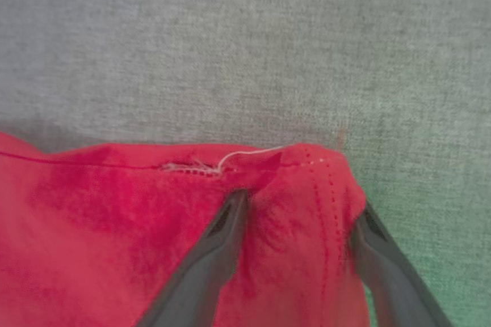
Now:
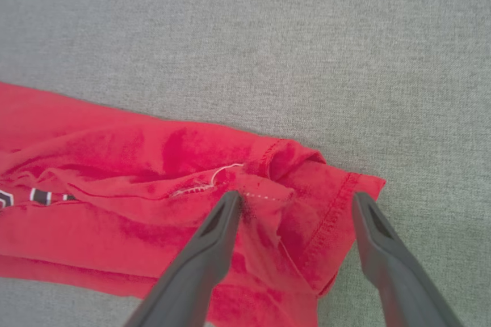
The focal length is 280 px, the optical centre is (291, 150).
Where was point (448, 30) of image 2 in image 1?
[476, 234]
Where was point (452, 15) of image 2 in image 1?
[488, 200]
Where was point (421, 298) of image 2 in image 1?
on the gripper
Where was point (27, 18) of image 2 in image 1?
out of view
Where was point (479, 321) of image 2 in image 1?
out of view
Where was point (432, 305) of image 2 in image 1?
on the gripper
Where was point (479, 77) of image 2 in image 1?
out of view
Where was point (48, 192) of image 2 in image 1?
out of view
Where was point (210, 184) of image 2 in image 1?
moved
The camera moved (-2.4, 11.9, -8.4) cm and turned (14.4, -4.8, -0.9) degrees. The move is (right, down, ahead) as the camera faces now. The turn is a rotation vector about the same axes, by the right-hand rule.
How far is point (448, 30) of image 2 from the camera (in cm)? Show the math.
Same point in image 1: (476, 234)
Lens distortion: small
With the camera's turn undone = (476, 234) rotated by (-14.4, 4.8, 0.9) degrees = (536, 332)
Disparity in y = 332 - 30 = 302 px
Pixels from centre = 332 - 150 = 182 px
Depth = (focal length × move down - pixels from centre × move ahead) / disparity = (280 × 11.9 - 182 × (-8.4)) / 302 = (3332 - (-1528.8)) / 302 = 4860.8 / 302 = 16.1 cm
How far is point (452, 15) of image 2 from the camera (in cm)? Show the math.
Same point in image 1: (488, 200)
Lens distortion: small
With the camera's turn undone = (488, 200) rotated by (-14.4, 4.8, 0.9) degrees = (544, 288)
Disparity in y = 288 - 15 = 273 px
Pixels from centre = 288 - 150 = 138 px
Depth = (focal length × move down - pixels from centre × move ahead) / disparity = (280 × 11.9 - 138 × (-8.4)) / 273 = (3332 - (-1159.2)) / 273 = 4491.2 / 273 = 16.5 cm
